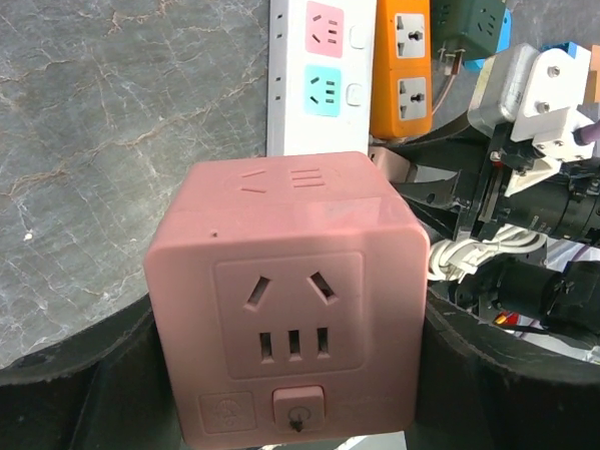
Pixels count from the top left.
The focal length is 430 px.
Query: As seen in the photo, which lies farther from the camera: the spot at (310, 402) or the spot at (139, 288)? Answer in JSON.
Result: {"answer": "spot at (139, 288)"}
Query: As seen in the photo, which lies farther from the camera: the spot at (587, 209) or the spot at (366, 318)? Answer in JSON.
Result: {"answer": "spot at (587, 209)"}
Query: As seen in the photo, which lies farther from the camera: the spot at (380, 365) or the spot at (357, 169)? Answer in JSON.
Result: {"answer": "spot at (357, 169)"}
Query: Camera-to-spot at (430, 278) range? (Unit: m) Answer in JSON.
Result: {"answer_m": 0.451}
Query: What's the straight distance from the spot at (587, 209) over to the spot at (139, 288)? (Unit: m) Answer in JSON.
Result: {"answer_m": 0.289}
